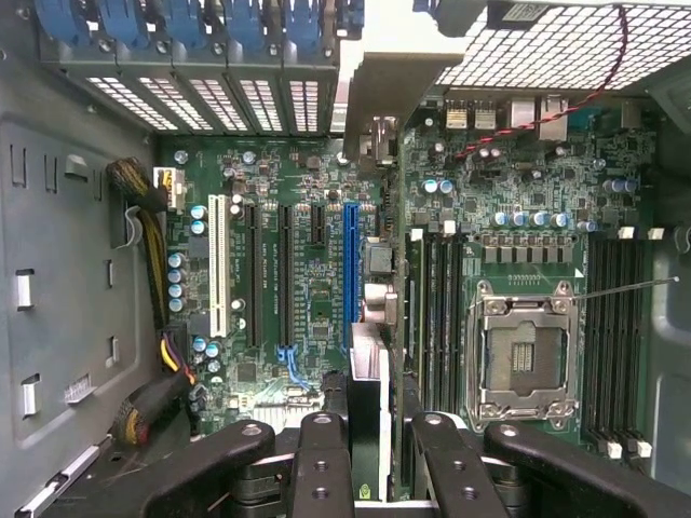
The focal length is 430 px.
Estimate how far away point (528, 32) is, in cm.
17.3
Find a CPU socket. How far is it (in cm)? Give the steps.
Pixel: (522, 355)
Edges: (465, 355), (577, 355)
Apparent span = 577 - 465 = 112 px
Actual span: about 7.7 cm
Distance from the camera = focal length * actual span / apparent span = 430 * 7.7 / 112 = 29.6 cm
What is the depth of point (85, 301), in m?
0.187
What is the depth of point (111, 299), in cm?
21.1
